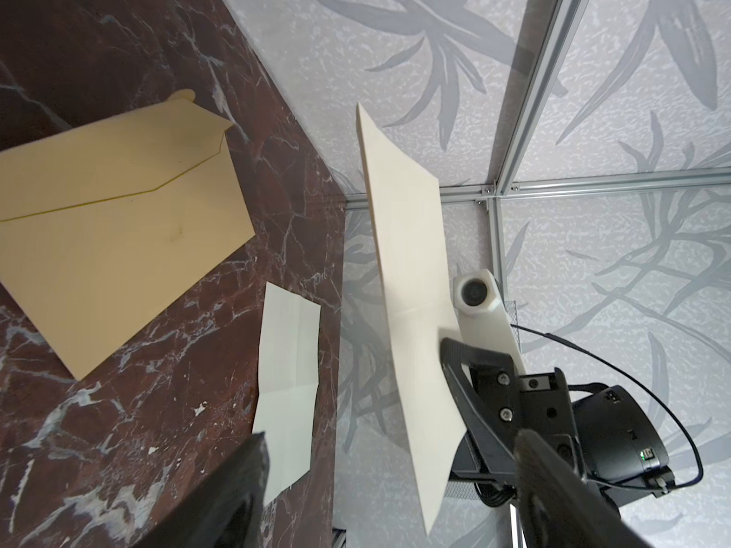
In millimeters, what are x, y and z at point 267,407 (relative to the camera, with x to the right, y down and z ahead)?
(-122, 159, 410)

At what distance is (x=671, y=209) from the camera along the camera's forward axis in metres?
0.672

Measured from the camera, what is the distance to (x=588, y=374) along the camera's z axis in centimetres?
64.7

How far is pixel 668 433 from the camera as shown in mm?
589

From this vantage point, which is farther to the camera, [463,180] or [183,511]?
[463,180]

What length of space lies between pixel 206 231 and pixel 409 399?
269 millimetres

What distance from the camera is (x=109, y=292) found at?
0.754 feet

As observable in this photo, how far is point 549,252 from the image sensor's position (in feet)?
2.363

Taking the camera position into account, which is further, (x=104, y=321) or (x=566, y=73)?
(x=566, y=73)

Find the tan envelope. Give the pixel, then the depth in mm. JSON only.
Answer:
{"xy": [91, 235], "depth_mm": 221}

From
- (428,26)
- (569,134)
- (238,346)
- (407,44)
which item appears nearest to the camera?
(238,346)

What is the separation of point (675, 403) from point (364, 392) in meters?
0.663

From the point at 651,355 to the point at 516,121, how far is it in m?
0.550

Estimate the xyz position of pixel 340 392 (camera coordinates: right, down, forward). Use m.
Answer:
(-0.058, 0.268, 0.768)

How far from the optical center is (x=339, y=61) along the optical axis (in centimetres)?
46.7

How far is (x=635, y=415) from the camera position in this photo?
21.2cm

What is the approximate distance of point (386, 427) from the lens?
0.727 m

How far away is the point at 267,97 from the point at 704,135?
2.638ft
